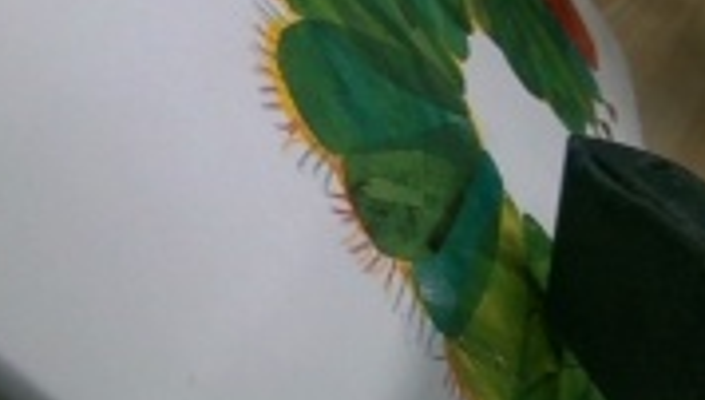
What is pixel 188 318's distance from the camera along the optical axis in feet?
0.20

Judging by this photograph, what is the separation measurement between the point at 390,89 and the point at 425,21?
2.0 centimetres

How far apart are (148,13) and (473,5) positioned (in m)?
0.09

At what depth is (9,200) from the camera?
2.03 inches

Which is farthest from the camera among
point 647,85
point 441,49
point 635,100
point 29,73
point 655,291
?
point 647,85

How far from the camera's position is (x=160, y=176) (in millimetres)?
62

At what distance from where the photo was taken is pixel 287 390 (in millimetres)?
66

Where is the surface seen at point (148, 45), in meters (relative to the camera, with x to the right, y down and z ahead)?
(-0.016, -0.012, 0.066)

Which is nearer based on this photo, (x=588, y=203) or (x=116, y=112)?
(x=116, y=112)

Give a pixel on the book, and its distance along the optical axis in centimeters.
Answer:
(128, 168), 6.0 centimeters

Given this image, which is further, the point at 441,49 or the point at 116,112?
the point at 441,49

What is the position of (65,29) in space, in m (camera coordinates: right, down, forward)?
(-0.021, -0.013, 0.060)

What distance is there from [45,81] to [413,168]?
46mm

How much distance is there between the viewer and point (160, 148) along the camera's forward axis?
6.3 centimetres

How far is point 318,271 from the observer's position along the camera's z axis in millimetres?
74

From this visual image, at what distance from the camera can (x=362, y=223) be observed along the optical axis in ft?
0.27

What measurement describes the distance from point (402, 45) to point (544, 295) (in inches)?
1.32

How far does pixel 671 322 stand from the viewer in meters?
0.08
